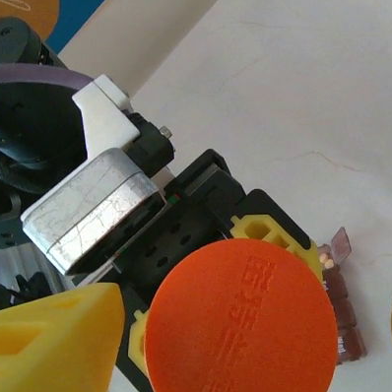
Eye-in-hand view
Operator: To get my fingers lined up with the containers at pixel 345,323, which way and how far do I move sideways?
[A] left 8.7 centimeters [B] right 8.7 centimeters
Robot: B
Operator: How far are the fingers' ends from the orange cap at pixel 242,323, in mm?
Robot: 8 millimeters.
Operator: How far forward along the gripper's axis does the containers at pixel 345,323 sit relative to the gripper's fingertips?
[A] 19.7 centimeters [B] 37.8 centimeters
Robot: A
